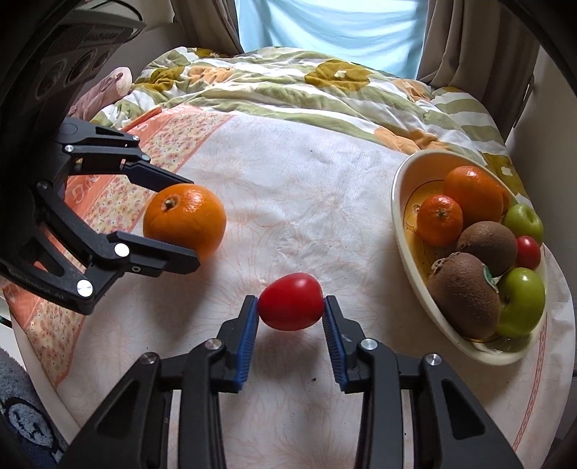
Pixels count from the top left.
Depth to the surface at 126,144, please. In millimeters, please. Tell me briefly.
Roughly 120 mm from the viewpoint.

I'd like to know the distance between the surface at 245,122 and the surface at 351,266. In millimeters, please. Tell me briefly.
Close to 216 mm.

The surface at 126,144 and the surface at 219,263: distance in millimeters? Tell me briefly.
About 121 mm.

How far off is the surface at 263,310 from the surface at 244,414 in millimeters? Tell me briefly.
Somewhere around 73 mm.

Say whether the surface at 351,266 sits closer to the lens than the surface at 245,122 does.
yes

Does the surface at 244,414 fall at a range of less than 70 mm from the camera?
no

Where along the depth axis is the surface at 263,310, counting from the camera in millimeters? Tell me briefly.
The depth is 110 mm.

depth of the surface at 219,263
In millimeters, please. Tell me briefly.
The depth is 155 mm.

